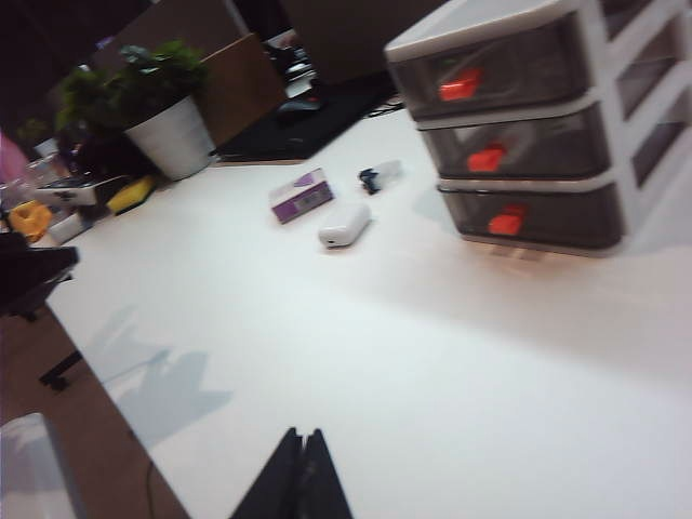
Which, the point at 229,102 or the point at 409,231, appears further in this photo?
the point at 229,102

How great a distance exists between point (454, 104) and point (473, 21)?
4.9cm

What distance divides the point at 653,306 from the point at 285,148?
64.1cm

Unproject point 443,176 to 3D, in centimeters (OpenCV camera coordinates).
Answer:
(6.7, -6.0, 36.2)

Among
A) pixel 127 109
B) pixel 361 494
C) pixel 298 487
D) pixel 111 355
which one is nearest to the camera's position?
pixel 298 487

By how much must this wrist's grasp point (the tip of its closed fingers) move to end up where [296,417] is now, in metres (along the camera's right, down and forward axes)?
(-0.026, 0.064, 0.216)

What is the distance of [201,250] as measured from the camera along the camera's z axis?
2.106 ft

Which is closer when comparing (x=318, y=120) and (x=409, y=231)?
(x=409, y=231)

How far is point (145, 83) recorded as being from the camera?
98.8 cm

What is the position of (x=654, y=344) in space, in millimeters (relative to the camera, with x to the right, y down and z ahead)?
(150, 43, 245)

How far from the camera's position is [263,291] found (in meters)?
0.473

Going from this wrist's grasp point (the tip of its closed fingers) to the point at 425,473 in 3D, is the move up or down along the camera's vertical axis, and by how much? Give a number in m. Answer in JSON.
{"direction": "down", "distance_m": 0.068}

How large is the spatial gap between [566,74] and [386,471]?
8.82 inches

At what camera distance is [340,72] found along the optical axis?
104.3 cm

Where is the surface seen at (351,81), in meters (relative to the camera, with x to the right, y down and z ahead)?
(-0.001, -0.360, 1.006)

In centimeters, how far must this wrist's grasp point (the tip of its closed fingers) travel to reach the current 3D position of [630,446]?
17.7

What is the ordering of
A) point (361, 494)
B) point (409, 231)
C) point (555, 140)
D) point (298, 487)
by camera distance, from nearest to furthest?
point (298, 487) < point (361, 494) < point (555, 140) < point (409, 231)

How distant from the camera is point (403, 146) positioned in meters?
0.624

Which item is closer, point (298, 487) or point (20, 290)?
point (298, 487)

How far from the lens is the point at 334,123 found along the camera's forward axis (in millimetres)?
797

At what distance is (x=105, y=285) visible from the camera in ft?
2.260

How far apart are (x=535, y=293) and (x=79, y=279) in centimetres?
70.5

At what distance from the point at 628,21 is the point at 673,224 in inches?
4.91

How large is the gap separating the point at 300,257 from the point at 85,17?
3.931 meters

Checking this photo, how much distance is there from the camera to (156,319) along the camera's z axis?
0.523 m

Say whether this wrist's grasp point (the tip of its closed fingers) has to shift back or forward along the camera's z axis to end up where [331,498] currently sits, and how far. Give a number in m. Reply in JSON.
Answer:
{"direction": "back", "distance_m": 0.018}

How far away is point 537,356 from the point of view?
27.0 centimetres
